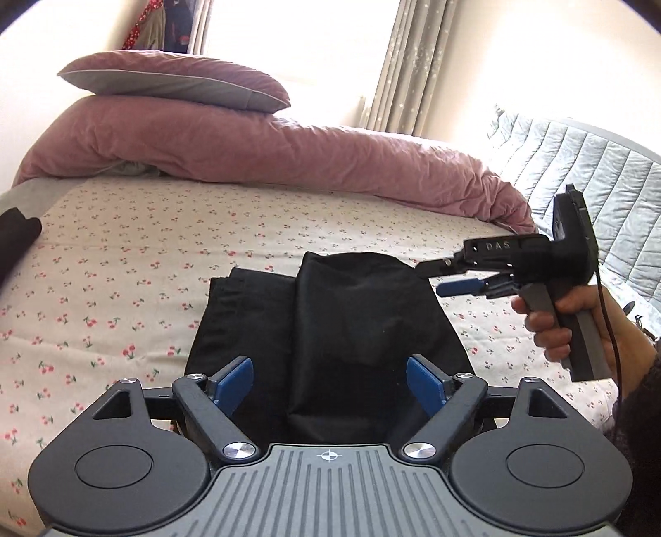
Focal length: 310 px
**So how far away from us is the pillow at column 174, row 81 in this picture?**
About 22.4 in

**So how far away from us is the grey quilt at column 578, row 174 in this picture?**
About 40.7 in

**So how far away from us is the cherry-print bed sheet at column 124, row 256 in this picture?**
About 13.8 in

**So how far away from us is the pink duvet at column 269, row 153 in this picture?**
About 25.5 in

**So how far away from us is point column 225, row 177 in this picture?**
About 25.5 in

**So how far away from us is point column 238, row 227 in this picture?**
About 19.7 in

